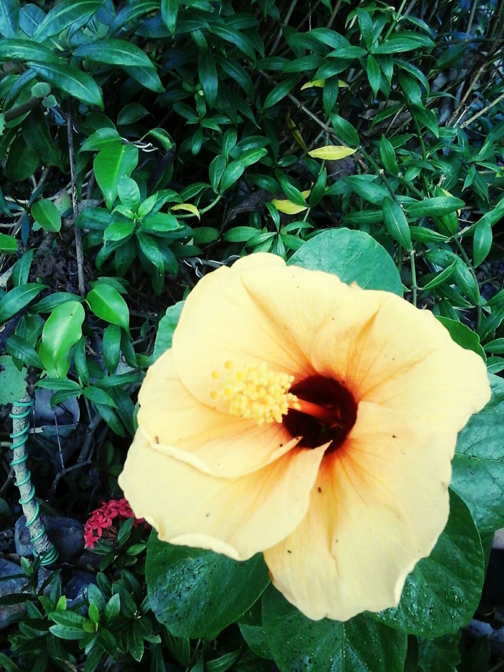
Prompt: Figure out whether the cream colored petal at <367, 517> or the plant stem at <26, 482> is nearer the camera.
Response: The cream colored petal.

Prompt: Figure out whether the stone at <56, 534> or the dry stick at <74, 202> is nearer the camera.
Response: The dry stick.

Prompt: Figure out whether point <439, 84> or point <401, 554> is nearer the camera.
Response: Point <401, 554>.

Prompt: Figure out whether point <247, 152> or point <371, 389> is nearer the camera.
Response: Point <371, 389>.

